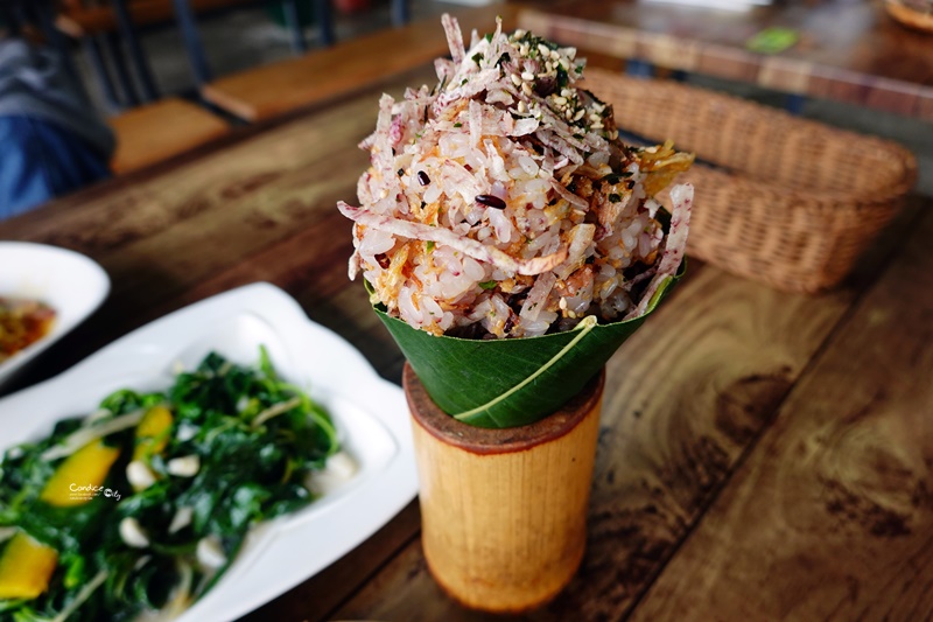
1. How far back from the lens is the green leaf wrapper? Round it. Use a full sentence.
In camera coordinates, the green leaf wrapper has a depth of 11 in.
2. Which of the mound of rice and the spot at pixel x=490, y=479 is at the front, depth-wise? Use a full sentence.
The nearer to the camera, of the mound of rice and the spot at pixel x=490, y=479, is the mound of rice.
3. How far does the camera sit from the bamboo cup? Round it. Use a full sentence.
In this image, the depth of the bamboo cup is roughly 13 in.
